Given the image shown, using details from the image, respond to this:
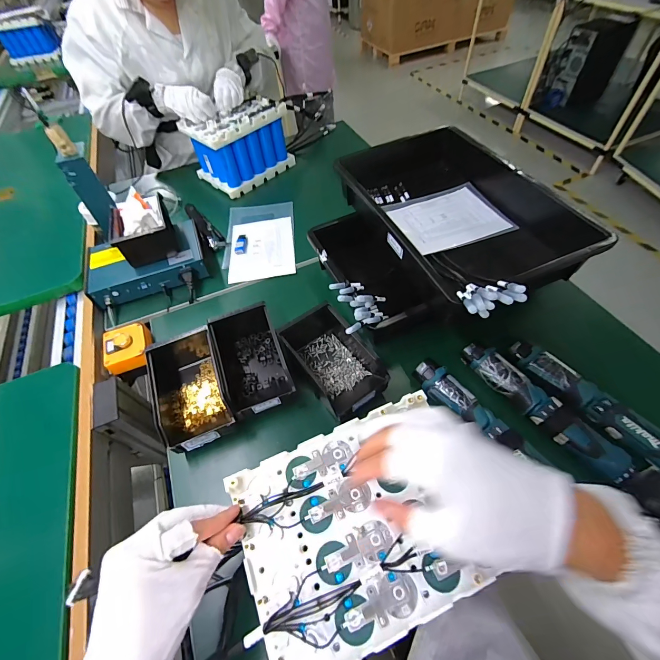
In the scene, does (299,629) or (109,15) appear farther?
(109,15)

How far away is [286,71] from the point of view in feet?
6.032

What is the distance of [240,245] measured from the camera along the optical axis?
77.6 cm

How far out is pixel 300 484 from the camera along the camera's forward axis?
1.118ft

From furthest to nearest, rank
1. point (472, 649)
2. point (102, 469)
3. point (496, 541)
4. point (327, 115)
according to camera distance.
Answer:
point (327, 115) > point (102, 469) > point (472, 649) > point (496, 541)

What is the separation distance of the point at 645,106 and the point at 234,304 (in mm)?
2387

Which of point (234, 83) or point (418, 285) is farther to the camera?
point (234, 83)

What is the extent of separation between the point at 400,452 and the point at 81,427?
0.513 m

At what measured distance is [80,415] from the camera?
0.521 metres

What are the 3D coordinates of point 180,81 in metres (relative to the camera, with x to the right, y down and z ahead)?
(-0.395, -0.654, 0.869)

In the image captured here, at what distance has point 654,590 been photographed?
0.628ft

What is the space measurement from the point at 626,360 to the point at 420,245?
1.303ft

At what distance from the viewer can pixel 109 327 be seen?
0.670 meters

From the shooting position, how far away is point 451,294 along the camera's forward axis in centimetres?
45.2

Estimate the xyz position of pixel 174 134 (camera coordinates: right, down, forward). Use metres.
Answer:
(-0.458, -0.575, 0.972)

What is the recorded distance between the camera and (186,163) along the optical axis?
1021mm

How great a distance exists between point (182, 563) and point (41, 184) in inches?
81.87

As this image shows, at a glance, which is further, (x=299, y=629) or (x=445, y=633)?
(x=445, y=633)

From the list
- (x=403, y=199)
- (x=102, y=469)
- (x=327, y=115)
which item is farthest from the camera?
(x=327, y=115)

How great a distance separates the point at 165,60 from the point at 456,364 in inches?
39.99

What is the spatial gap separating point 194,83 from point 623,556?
118.5cm

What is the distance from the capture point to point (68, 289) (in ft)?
2.330

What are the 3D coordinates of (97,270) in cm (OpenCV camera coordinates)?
(-48.4, -12.4, 68.7)
